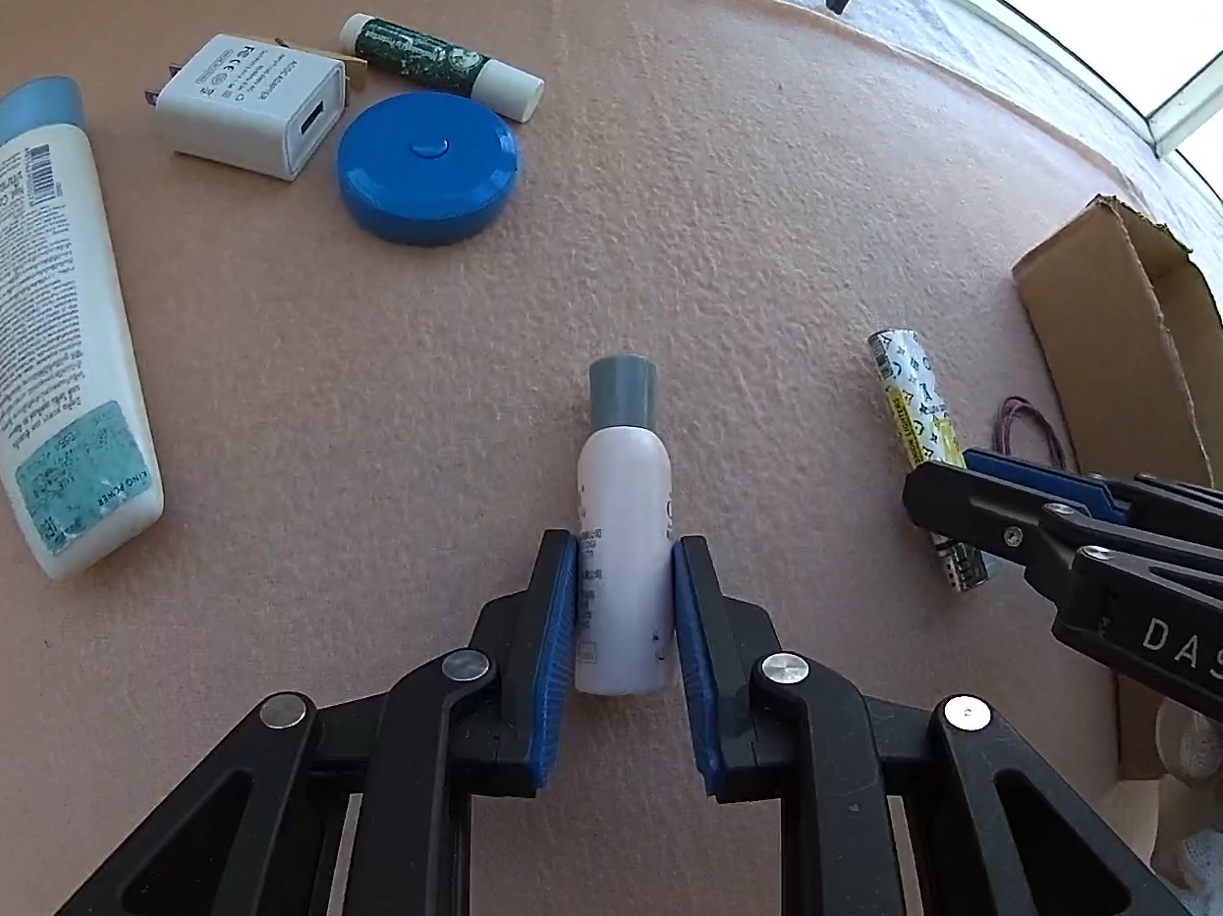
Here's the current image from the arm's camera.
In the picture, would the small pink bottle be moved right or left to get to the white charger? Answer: left
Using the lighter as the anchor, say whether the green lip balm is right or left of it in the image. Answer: left
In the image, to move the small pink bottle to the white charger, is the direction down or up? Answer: up
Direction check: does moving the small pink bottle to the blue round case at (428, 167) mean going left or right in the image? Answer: left
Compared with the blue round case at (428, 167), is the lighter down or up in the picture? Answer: down
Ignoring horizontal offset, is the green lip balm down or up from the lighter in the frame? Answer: up
